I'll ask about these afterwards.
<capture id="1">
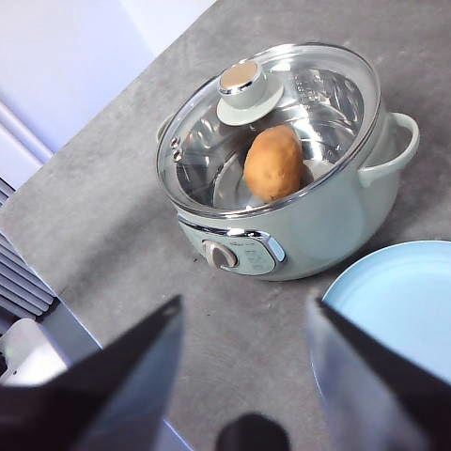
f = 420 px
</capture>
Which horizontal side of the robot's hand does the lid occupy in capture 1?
Right.

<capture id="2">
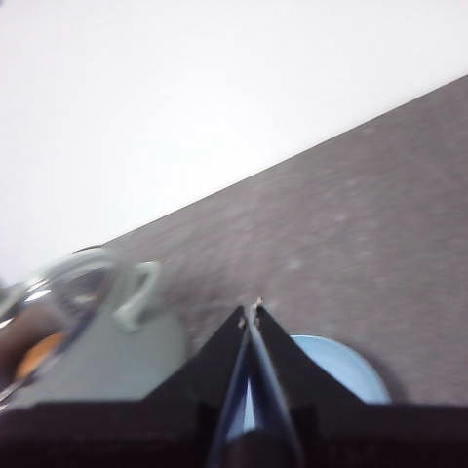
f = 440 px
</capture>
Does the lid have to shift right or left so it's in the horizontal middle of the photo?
Right.

